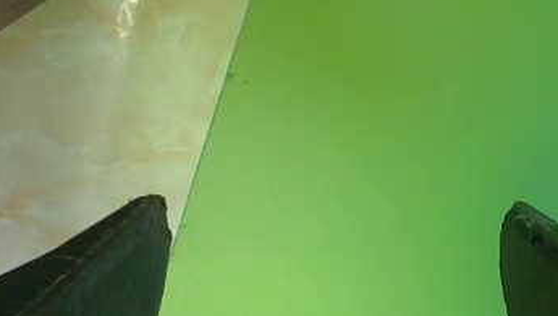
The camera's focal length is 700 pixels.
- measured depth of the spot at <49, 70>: 21.4 centimeters.
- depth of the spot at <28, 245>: 25.0 centimeters.
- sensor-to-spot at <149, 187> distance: 24.5 centimeters.
